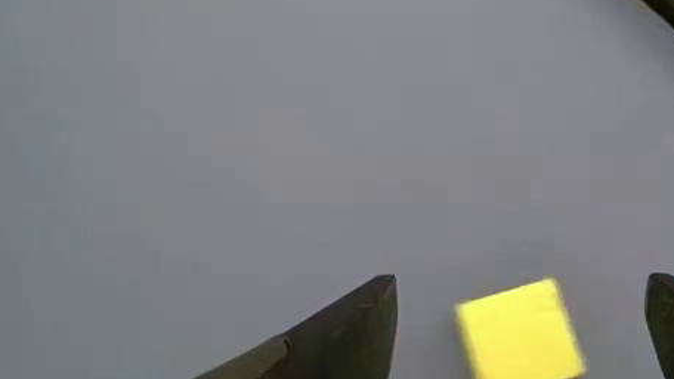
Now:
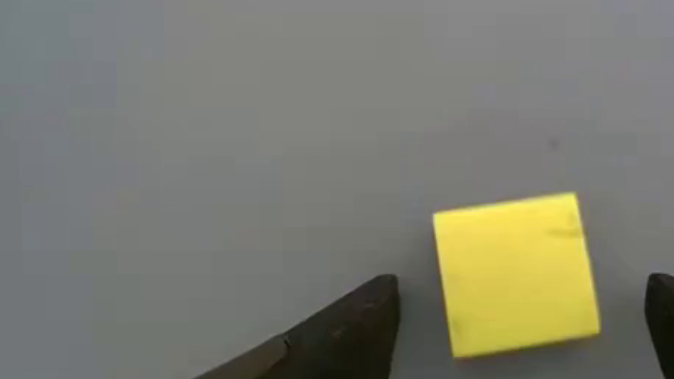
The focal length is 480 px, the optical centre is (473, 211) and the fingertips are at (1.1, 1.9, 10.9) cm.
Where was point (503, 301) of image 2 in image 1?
[512, 359]
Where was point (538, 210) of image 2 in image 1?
[528, 293]
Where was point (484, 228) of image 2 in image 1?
[492, 309]
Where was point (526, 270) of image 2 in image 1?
[525, 335]
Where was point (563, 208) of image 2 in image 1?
[545, 290]
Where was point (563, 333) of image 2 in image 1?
[557, 376]
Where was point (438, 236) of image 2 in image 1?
[462, 318]
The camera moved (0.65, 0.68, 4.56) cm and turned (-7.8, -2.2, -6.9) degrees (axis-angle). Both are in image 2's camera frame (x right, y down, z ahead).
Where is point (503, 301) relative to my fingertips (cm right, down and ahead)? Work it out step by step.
Same point in image 1: (512, 359)
Lens distortion: small
With the camera's turn undone = (512, 359) rotated by (7.8, 2.2, 6.9) degrees = (515, 295)
Parallax in x = 515 - 503 = 12 px
Pixels from centre = 515 - 473 = 42 px
Depth = (focal length · move right - pixels from centre · move ahead) / parallax = (480 · 0.65 - 42 · 4.56) / 12 = (312 - 191.52) / 12 = 120.48 / 12 = 10.0 cm
Right of the camera = (x - centre x) · depth / focal length = (503 - 473) · 10.0 / 480 = 0.6 cm
Down from the camera = (y - centre y) · depth / focal length = (301 - 211) · 10.0 / 480 = 1.9 cm
From the fingertips = (right, down, depth) - fingertips = (0.6, 1.9, 10.0) - (1.1, 1.9, 10.9) = (-0.5, 0.0, -0.9) cm
Between the fingers? yes
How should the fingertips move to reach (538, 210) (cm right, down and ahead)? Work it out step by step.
Same point in image 1: (528, 293)
Lens distortion: small
With the camera's turn undone = (528, 293) rotated by (7.8, 2.2, 6.9) degrees = (540, 234)
Parallax in y = 234 - 210 = 24 px
Pixels from centre = 234 - 211 = 23 px
Depth = (focal length · move down - pixels from centre · move ahead) / parallax = (480 · 0.68 - 23 · 4.56) / 24 = (326.4 - 104.88) / 24 = 221.52 / 24 = 9.2 cm
Right of the camera = (x - centre x) · depth / focal length = (538 - 473) · 9.2 / 480 = 1.2 cm
Down from the camera = (y - centre y) · depth / focal length = (210 - 211) · 9.2 / 480 = 0.0 cm
From the fingertips = (right, down, depth) - fingertips = (1.2, 0.0, 9.2) - (1.1, 1.9, 10.9) = (0.1, -1.9, -1.7) cm
Between the fingers? no
